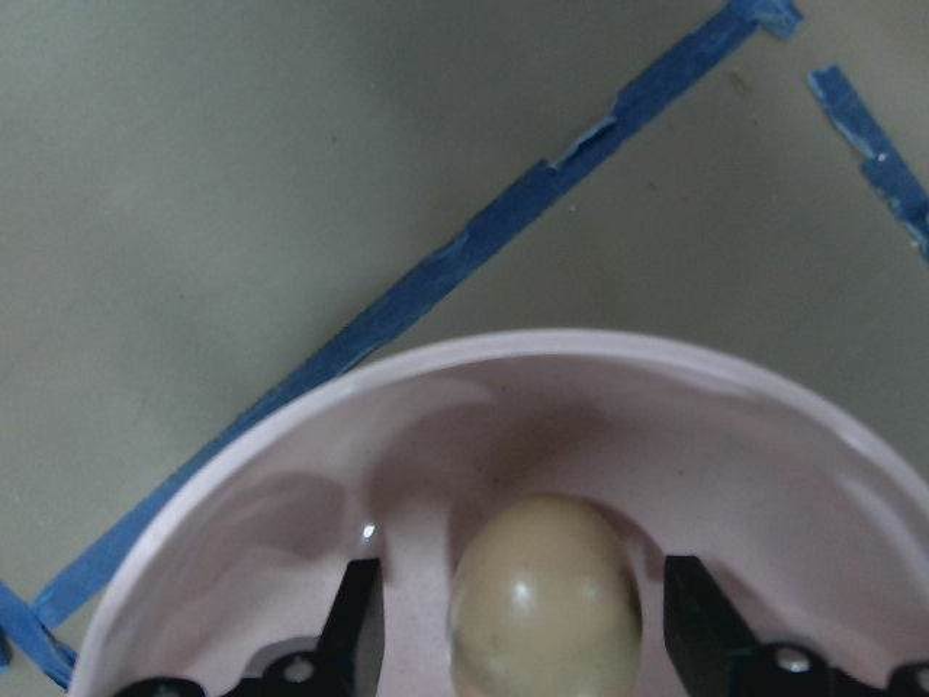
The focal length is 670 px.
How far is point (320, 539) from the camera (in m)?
0.16
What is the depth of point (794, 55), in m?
0.16
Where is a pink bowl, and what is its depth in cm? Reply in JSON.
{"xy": [711, 458], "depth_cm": 15.3}
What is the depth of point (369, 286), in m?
0.16
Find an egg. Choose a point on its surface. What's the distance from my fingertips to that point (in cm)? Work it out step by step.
Where the fingertips would meet: at (520, 591), depth ≈ 16.0 cm
Egg: at (543, 610), depth ≈ 13.9 cm
Ahead = object depth - fingertip depth = 13.9 - 16.0 = -2.1 cm
Right of the fingertips ≈ 0.3 cm
Down from the fingertips ≈ -0.4 cm
Distance = √(ahead² + right² + down²) = √((-2.1)² + 0.3² + (-0.4)²) = 2.2 cm
